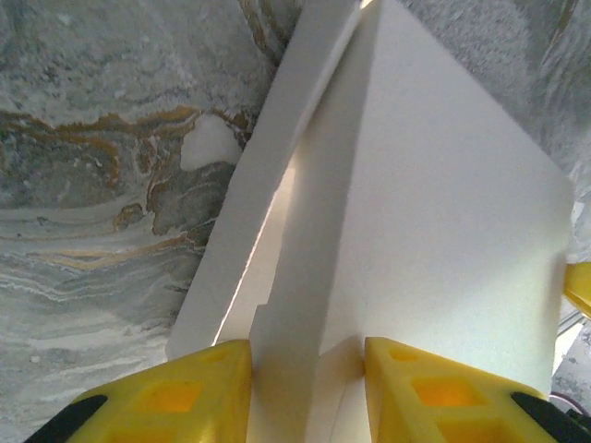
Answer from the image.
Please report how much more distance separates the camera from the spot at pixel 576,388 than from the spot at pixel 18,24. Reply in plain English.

Depth difference is 58.4 cm.

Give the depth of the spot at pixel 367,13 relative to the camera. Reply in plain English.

Around 9.2 cm.

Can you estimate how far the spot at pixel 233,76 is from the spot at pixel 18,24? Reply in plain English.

Roughly 5.2 cm.

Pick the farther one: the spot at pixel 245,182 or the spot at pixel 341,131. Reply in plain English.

I think the spot at pixel 245,182.

